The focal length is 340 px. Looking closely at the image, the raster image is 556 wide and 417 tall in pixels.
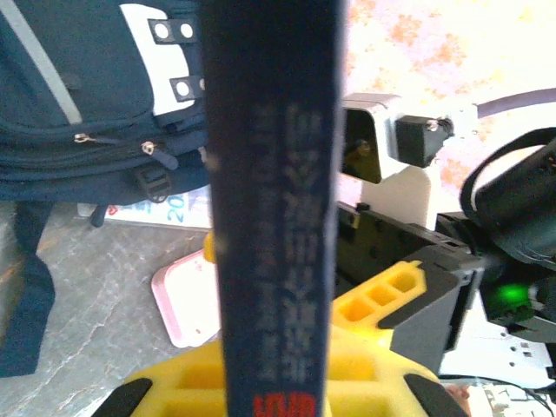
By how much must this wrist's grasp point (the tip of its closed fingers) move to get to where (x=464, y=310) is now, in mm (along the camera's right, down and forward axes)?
(79, 8, 49)

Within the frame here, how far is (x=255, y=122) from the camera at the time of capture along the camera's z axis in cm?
3.6

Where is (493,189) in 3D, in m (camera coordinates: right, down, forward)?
(0.130, -0.012, 0.201)

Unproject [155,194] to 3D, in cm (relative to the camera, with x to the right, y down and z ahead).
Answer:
(-11.4, -1.5, 32.9)

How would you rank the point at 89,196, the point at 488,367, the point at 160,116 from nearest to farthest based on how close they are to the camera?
the point at 89,196, the point at 160,116, the point at 488,367

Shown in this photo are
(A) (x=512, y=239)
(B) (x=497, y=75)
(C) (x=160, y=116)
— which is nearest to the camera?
(A) (x=512, y=239)

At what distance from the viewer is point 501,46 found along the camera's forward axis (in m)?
0.57

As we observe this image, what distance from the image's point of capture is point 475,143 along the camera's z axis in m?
0.60

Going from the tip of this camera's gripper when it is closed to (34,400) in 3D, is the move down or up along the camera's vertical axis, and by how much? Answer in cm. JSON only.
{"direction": "down", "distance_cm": 10.7}

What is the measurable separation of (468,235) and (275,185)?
0.700ft

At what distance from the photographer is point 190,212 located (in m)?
0.43

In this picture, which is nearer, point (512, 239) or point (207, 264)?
point (512, 239)

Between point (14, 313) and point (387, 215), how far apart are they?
27.2 centimetres

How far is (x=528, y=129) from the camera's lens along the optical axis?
56.0cm

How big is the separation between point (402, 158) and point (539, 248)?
97 mm

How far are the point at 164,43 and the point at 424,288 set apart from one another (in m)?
0.35

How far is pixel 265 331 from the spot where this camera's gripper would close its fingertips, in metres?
0.05

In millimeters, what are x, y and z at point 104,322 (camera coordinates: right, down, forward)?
(-153, 103, 308)

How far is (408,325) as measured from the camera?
0.388 ft

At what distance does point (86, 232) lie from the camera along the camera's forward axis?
1.040 ft

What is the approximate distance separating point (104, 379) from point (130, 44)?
0.986ft

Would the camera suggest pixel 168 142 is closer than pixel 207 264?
Yes

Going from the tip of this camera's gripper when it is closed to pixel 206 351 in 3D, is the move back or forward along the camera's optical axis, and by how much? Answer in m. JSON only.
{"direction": "back", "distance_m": 0.019}

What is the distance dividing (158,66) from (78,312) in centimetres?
24.4

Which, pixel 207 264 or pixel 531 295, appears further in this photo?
pixel 207 264

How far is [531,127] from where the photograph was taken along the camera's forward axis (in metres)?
0.56

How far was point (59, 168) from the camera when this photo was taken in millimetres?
256
